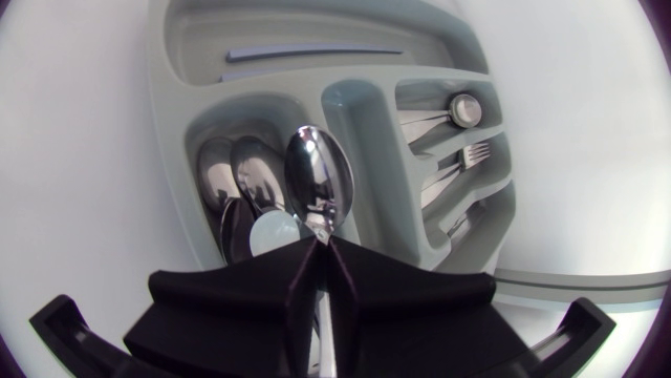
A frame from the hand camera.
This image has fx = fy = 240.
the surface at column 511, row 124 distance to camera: 42.1 cm
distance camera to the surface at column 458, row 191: 23.5 cm
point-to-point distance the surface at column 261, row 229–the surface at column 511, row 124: 57.6 cm
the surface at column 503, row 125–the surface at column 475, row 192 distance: 10.5 cm
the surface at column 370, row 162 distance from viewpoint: 14.4 cm
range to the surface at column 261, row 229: 10.7 cm
